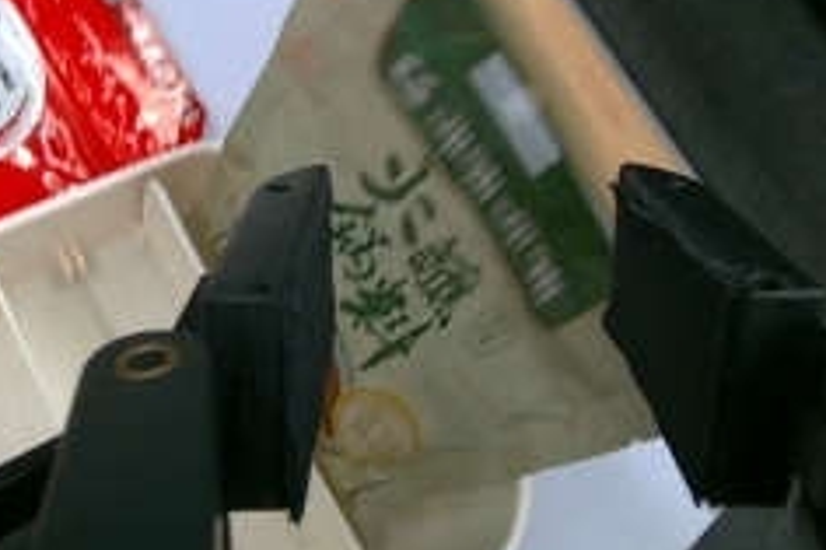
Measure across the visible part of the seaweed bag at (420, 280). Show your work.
Actual size ≈ 12.8 cm
Edge pixels: (296, 3), (510, 479)
Size in pixels = √((510 - 296)² + (479 - 3)²) = 522 px
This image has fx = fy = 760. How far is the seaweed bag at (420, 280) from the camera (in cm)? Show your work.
Distance = focal length × actual size / size in pixels = 760 × 12.8 / 522 = 18.6 cm
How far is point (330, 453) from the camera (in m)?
0.219
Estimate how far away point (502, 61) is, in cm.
15.2
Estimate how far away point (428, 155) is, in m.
0.174
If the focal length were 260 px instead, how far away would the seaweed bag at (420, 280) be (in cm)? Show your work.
Distance = focal length × actual size / size in pixels = 260 × 12.8 / 522 = 6.4 cm
